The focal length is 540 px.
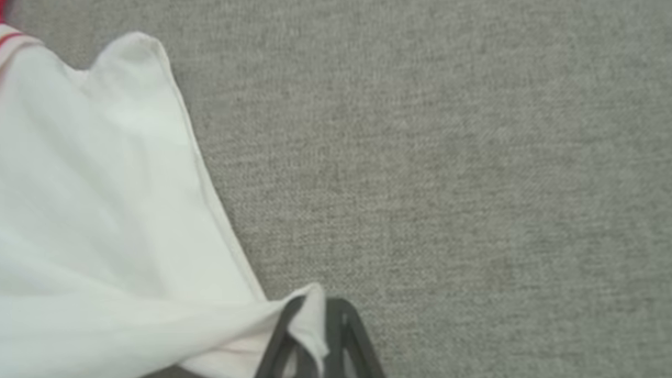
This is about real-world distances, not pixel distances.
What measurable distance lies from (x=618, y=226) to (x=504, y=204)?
0.024 meters

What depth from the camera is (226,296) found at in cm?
11.7

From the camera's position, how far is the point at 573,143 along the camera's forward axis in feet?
0.432

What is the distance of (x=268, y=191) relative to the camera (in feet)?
0.444

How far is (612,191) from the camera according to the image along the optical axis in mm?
124

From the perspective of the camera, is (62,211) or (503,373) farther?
(62,211)

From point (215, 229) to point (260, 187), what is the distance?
1.6 centimetres

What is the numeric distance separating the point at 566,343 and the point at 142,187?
0.103 metres

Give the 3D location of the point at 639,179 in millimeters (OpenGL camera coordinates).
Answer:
(67, 2, -125)

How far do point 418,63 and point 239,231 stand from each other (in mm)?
65

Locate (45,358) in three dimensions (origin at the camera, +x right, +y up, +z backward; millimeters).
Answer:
(-62, -36, -108)

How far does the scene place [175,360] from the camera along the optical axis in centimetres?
10.9

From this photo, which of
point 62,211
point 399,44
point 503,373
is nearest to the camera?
point 503,373

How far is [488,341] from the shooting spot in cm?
11.0

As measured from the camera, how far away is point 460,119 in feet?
0.455

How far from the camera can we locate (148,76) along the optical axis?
152mm

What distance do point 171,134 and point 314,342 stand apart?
78 mm

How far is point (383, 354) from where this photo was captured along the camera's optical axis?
0.112 metres

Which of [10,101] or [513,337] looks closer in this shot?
[513,337]

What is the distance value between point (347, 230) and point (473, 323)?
35mm

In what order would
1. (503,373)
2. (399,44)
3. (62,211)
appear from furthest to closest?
(399,44) > (62,211) > (503,373)

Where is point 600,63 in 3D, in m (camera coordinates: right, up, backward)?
(0.065, 0.031, -0.143)
